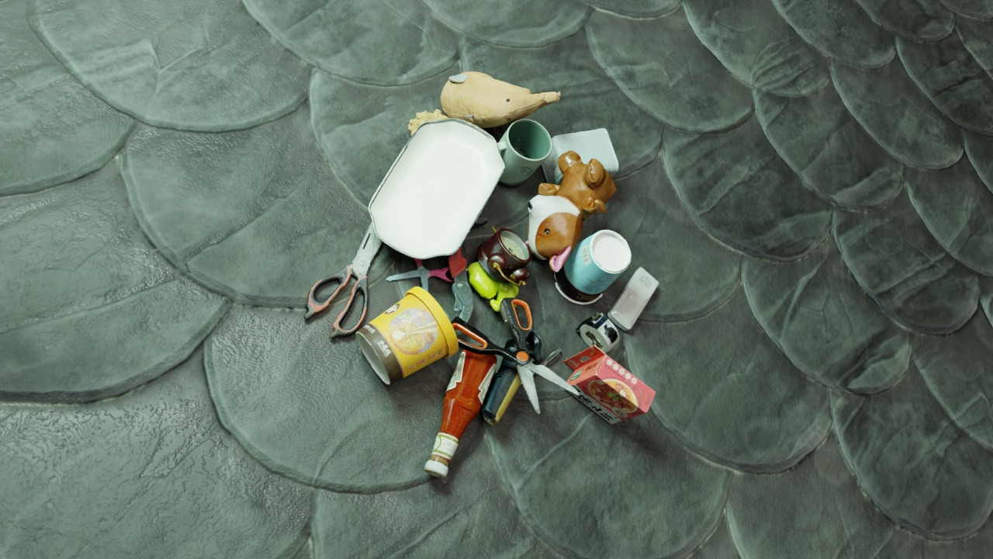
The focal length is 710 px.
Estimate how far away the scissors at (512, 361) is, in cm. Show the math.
Edge pixels: (520, 300), (575, 395)
Physical span across the view ≈ 16.9 cm
Span in pixels = √((575 − 520)² + (395 − 300)²) = 110 px
Distance = focal length × physical span / span in pixels = 710 × 16.9 / 110 = 109.1 cm
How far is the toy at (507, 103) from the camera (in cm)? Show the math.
Edge pixels: (450, 76), (553, 103)
Physical span across the view ≈ 18.6 cm
Span in pixels = √((553 − 450)² + (103 − 76)²) = 106 px
Distance = focal length × physical span / span in pixels = 710 × 18.6 / 106 = 124.6 cm
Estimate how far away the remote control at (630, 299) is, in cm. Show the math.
Edge pixels: (650, 274), (616, 326)
Physical span across the view ≈ 11.2 cm
Span in pixels = √((650 − 616)² + (326 − 274)²) = 62 px
Distance = focal length × physical span / span in pixels = 710 × 11.2 / 62 = 128.3 cm
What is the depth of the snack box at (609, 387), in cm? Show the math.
Edge pixels: (569, 357), (643, 414)
Physical span across the view ≈ 15.0 cm
Span in pixels = √((643 − 569)² + (414 − 357)²) = 93 px
Distance = focal length × physical span / span in pixels = 710 × 15.0 / 93 = 114.5 cm
